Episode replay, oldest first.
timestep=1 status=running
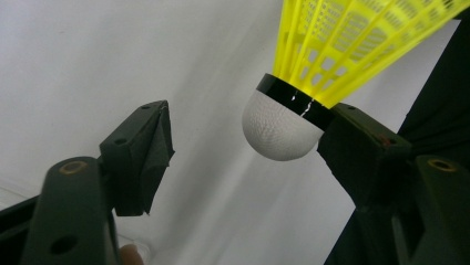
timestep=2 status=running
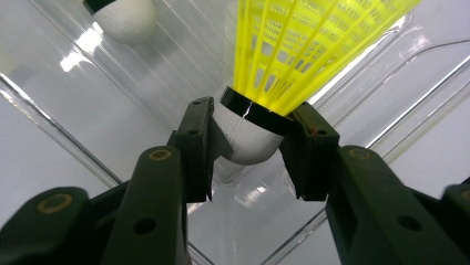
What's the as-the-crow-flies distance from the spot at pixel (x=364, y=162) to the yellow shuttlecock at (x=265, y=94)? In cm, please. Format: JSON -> {"value_cm": 4.1}
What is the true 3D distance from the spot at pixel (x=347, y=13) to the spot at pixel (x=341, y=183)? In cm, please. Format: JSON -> {"value_cm": 5.2}
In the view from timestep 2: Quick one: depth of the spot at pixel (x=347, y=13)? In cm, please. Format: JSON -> {"value_cm": 7.0}
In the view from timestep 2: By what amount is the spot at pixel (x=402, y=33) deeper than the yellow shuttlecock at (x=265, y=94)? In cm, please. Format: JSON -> {"value_cm": 5.4}
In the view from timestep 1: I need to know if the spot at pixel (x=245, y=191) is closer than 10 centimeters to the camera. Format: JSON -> {"value": false}
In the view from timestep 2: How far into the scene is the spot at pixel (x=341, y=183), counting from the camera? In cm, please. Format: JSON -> {"value_cm": 7.5}
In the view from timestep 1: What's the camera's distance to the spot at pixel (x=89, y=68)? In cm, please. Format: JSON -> {"value_cm": 13.4}
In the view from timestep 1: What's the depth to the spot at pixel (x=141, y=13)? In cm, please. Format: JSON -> {"value_cm": 13.6}
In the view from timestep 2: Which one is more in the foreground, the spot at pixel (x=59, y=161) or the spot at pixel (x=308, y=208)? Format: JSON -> {"value": "spot at pixel (x=59, y=161)"}
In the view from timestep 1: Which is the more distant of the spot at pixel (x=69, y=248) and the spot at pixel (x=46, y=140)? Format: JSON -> {"value": "spot at pixel (x=46, y=140)"}
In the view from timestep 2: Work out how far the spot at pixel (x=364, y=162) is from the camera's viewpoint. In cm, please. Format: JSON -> {"value_cm": 7.4}
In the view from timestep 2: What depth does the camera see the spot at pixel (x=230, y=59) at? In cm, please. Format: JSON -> {"value_cm": 13.6}
